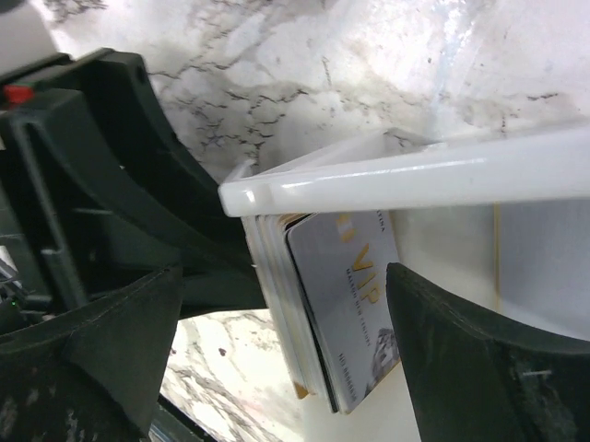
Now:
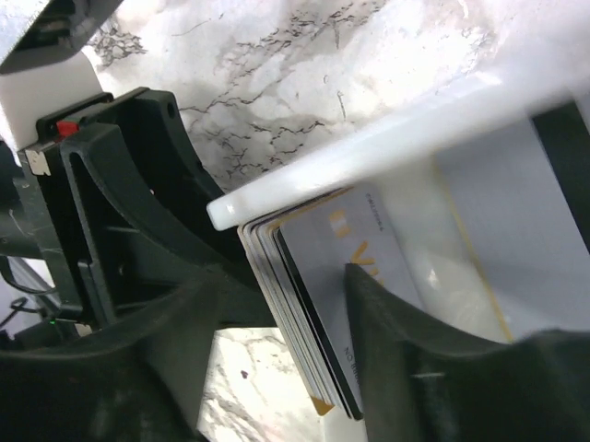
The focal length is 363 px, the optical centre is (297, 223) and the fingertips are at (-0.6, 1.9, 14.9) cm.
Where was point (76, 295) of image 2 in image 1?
[43, 284]
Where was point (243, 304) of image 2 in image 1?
[228, 286]
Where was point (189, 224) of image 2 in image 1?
[167, 203]
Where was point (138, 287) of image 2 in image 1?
[116, 273]
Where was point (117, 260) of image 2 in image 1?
[88, 245]
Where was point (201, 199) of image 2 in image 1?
[179, 175]
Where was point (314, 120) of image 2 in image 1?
[297, 88]
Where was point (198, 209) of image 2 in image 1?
[176, 186]
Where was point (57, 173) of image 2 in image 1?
[12, 147]
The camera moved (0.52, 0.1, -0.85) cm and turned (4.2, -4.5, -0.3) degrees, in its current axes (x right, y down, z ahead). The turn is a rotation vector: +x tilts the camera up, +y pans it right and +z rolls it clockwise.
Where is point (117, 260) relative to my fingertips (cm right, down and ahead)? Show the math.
Match in image 1: (88, 245)
Lens distortion: small
Without the rotation = (88, 245) rotated by (-4.2, 4.5, 0.3) degrees = (123, 269)
Disparity in y = 269 - 260 = 9 px, too small to triangulate
Depth ≈ 15.4 cm
Right of the camera = (x - centre x) × depth / focal length = (117 - 297) × 15.4 / 363 = -7.6 cm
Down from the camera = (y - centre y) × depth / focal length = (260 - 223) × 15.4 / 363 = 1.6 cm
Offset = (right, down, depth) - fingertips = (-7.6, 1.6, 15.4) - (-0.6, 1.9, 14.9) = (-7.0, -0.3, 0.5) cm
Between the fingers? no
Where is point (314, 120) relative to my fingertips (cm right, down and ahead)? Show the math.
Match in image 1: (297, 88)
Lens distortion: small
Without the rotation = (297, 88) rotated by (-4.2, 4.5, 0.3) degrees = (326, 117)
Disparity in x = 326 - 314 = 12 px
Pixels from centre = 326 - 297 = 29 px
Depth = (focal length × move right - pixels from centre × move ahead) / disparity = (363 × 0.52 - 29 × (-0.85)) / 12 = (188.76 - (-24.65)) / 12 = 213.41 / 12 = 17.8 cm
Right of the camera = (x - centre x) × depth / focal length = (314 - 297) × 17.8 / 363 = 0.8 cm
Down from the camera = (y - centre y) × depth / focal length = (120 - 223) × 17.8 / 363 = -5.1 cm
Offset = (right, down, depth) - fingertips = (0.8, -5.1, 17.8) - (-0.6, 1.9, 14.9) = (1.4, -7.0, 2.9) cm
Between the fingers? no
